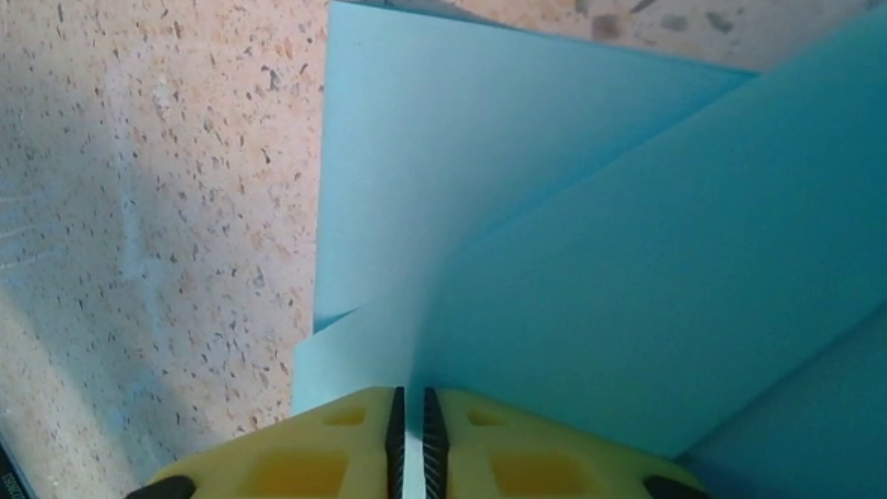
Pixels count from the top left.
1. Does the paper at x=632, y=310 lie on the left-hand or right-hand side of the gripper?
right
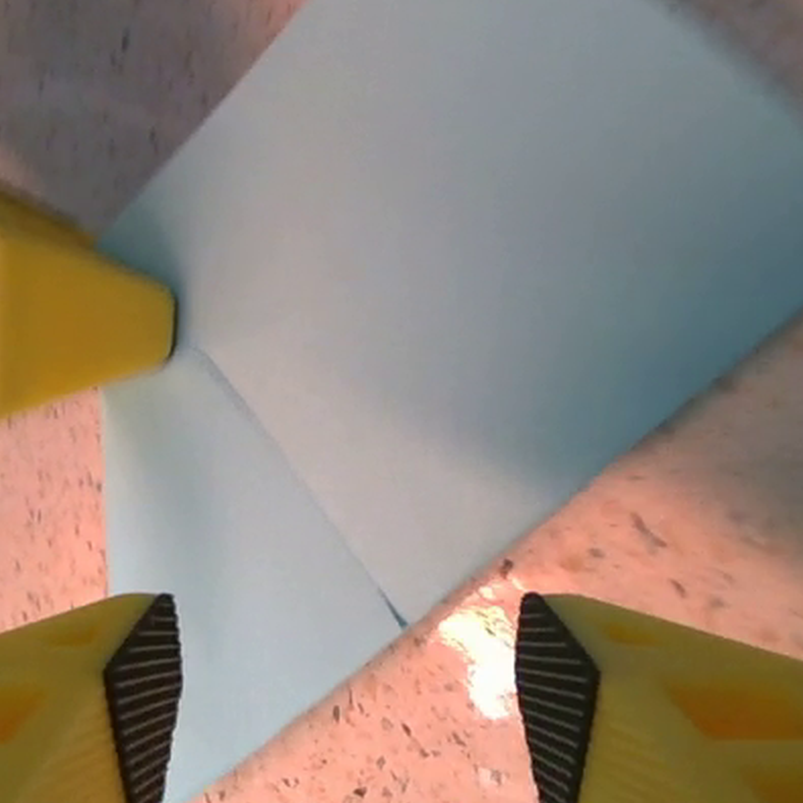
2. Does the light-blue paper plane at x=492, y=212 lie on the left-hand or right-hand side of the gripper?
right
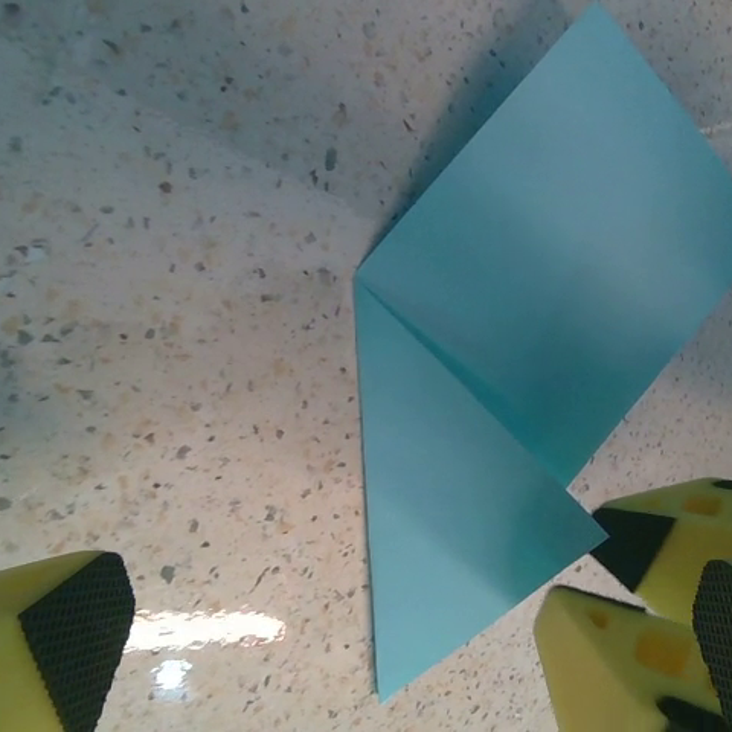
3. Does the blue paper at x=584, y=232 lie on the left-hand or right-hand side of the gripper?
right
